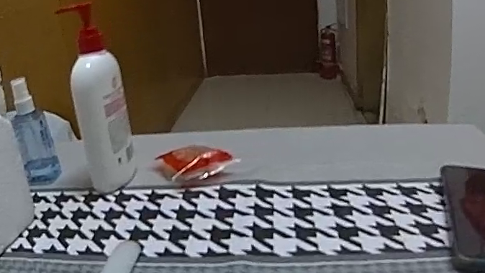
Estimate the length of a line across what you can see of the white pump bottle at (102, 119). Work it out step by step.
Actual size ≈ 19.8 cm
Edges: (83, 3), (114, 190)
Size in pixels = sqrt((114 - 83)^2 + (190 - 3)^2) = 190 px
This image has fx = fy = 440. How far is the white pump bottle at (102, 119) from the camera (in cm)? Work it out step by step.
Distance from the camera = focal length * actual size / size in pixels = 440 * 19.8 / 190 = 45.9 cm
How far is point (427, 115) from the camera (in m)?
1.44
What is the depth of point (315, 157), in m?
0.49
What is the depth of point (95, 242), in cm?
38.5
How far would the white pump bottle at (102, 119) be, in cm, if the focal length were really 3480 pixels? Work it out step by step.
Distance from the camera = focal length * actual size / size in pixels = 3480 * 19.8 / 190 = 362.7 cm
